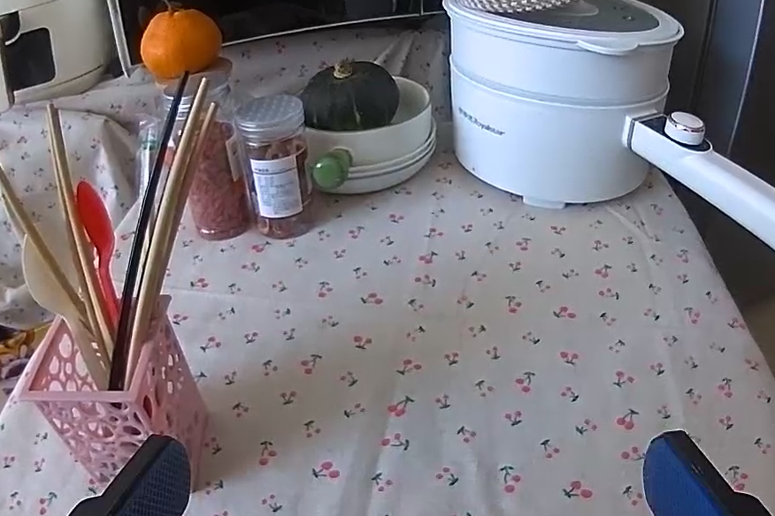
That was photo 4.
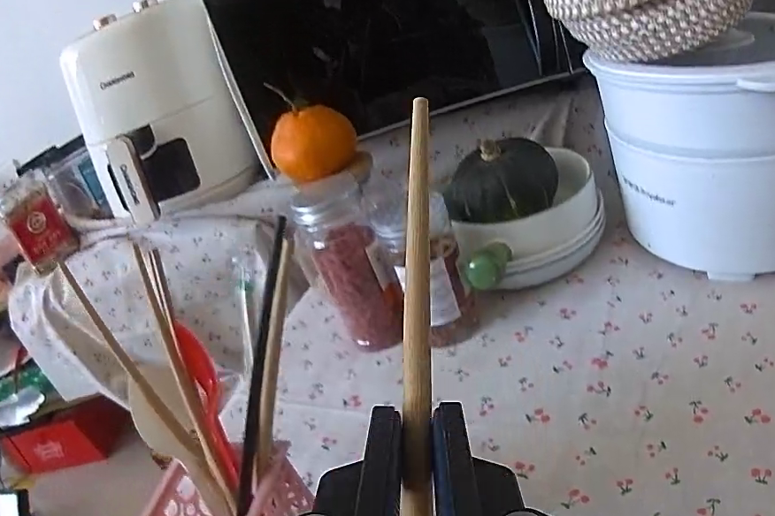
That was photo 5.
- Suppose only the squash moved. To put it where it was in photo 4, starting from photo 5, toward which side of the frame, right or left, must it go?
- left
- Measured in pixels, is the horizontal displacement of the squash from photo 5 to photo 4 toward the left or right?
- left
